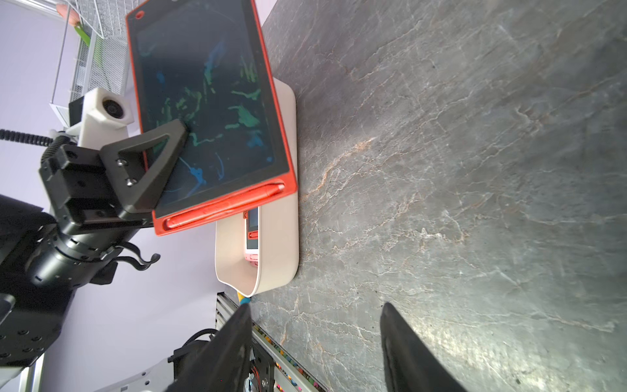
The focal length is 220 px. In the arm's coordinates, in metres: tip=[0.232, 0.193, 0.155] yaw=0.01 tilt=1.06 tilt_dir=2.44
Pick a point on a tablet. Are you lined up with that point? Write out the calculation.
Tablet: at (211, 102)
Where the gripper would land if lowered vertically: (460, 274)
Gap right in the image ≈ -0.106 m
Gap up in the image ≈ 0.129 m
Image right, in the arm's axes = (cos(yaw), sin(yaw)) = (cos(0.01), sin(0.01)) = (1.000, 0.010)
Image up, in the arm's axes = (-sin(yaw), cos(yaw)) = (-0.010, 1.000)
Move = gap right · image right + gap up · image up = -0.106 · (1.000, 0.010) + 0.129 · (-0.010, 1.000) = (-0.107, 0.128) m
New position = tip + move = (0.232, 0.193) + (-0.107, 0.128) = (0.125, 0.321) m
Distance to move = √((-0.107)² + 0.128²) = 0.167 m
Lined up (within 0.02 m)? 0.167 ≥ 0.02, so no
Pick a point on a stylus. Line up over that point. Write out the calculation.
Stylus: at (223, 207)
Where the gripper would land if lowered vertically: (460, 274)
Gap right in the image ≈ -0.100 m
Gap up in the image ≈ 0.049 m
Image right, in the arm's axes = (cos(yaw), sin(yaw)) = (cos(0.01), sin(0.01)) = (1.000, 0.010)
Image up, in the arm's axes = (-sin(yaw), cos(yaw)) = (-0.010, 1.000)
Move = gap right · image right + gap up · image up = -0.100 · (1.000, 0.010) + 0.049 · (-0.010, 1.000) = (-0.100, 0.048) m
New position = tip + move = (0.232, 0.193) + (-0.100, 0.048) = (0.132, 0.241) m
Distance to move = √((-0.100)² + 0.048²) = 0.111 m
Lined up already (within 0.02 m)? 0.111 ≥ 0.02, so no
